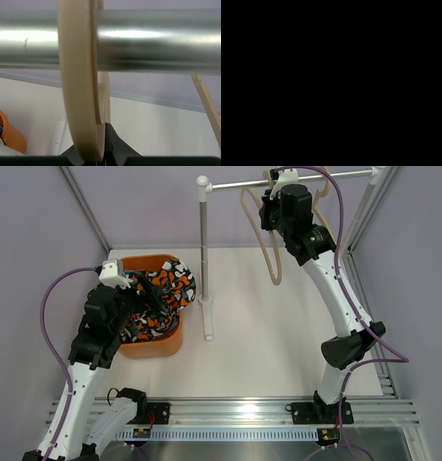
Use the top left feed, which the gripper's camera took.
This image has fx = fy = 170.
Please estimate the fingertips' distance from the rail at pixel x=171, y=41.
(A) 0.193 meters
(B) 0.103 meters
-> (B) 0.103 meters
